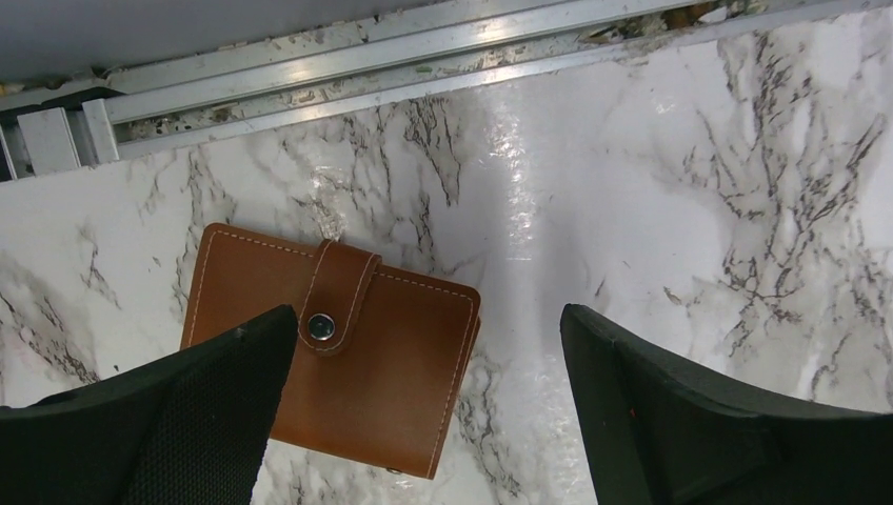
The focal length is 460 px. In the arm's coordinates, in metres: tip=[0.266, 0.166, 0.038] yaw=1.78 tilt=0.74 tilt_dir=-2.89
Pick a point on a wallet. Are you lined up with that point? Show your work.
Wallet: at (389, 323)
Spot straight below the gripper: (430, 306)
Offset right in the picture ≈ -0.015 m
Offset up in the picture ≈ -0.007 m
Picture right, in the arm's axes = (cos(yaw), sin(yaw)) = (cos(1.78), sin(1.78)) = (-0.208, 0.978)
Picture up, in the arm's axes = (-sin(yaw), cos(yaw)) = (-0.978, -0.208)
Move = offset right × picture right + offset up × picture up = -0.015 × (-0.208, 0.978) + (-0.007) × (-0.978, -0.208) = (0.010, -0.013) m
New position = tip + move = (0.266, 0.166) + (0.010, -0.013) = (0.276, 0.153) m
Distance to move = √(0.010² + (-0.013)²) = 0.016 m
Lined up (within 0.02 m)? 0.016 < 0.02, so yes
